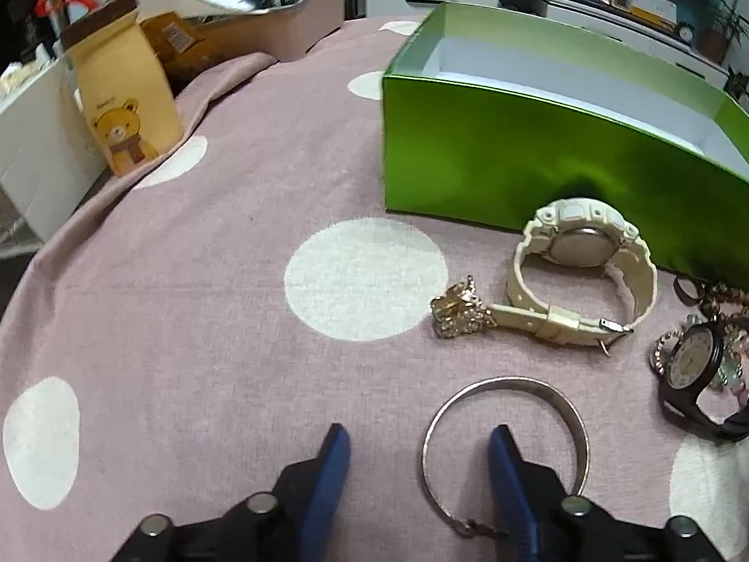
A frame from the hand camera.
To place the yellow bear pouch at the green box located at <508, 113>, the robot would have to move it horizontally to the right in the image.
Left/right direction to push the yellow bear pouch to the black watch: right.
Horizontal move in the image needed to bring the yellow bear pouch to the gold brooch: right.
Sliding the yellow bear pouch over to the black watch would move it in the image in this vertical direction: down.
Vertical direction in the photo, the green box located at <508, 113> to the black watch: down.
